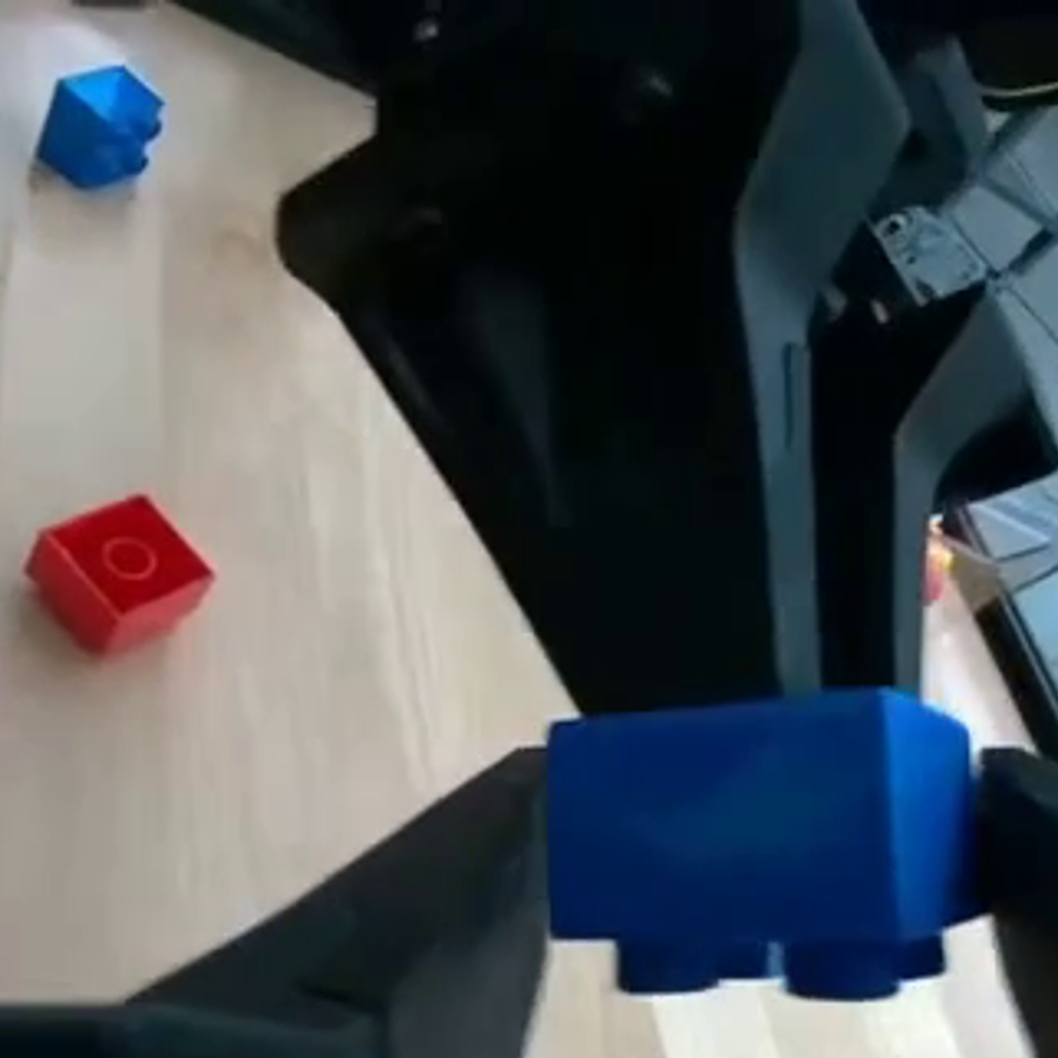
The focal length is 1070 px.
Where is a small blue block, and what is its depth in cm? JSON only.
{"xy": [100, 133], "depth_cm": 36.4}
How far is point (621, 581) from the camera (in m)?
0.101
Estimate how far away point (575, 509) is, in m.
0.104
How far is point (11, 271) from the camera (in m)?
0.339
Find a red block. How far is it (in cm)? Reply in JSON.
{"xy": [120, 575], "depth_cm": 27.9}
